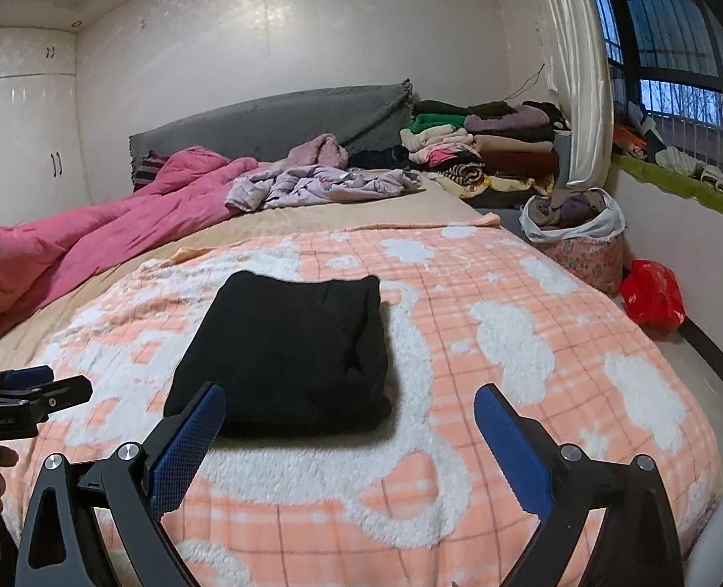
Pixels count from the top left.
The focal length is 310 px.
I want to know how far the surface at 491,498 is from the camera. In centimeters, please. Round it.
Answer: 17 cm
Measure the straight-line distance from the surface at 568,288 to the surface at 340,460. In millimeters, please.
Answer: 419 mm
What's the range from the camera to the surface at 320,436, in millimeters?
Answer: 234 mm
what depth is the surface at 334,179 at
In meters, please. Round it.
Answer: 1.13 m
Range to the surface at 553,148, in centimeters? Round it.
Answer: 144 cm
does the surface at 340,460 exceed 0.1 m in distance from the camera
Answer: yep
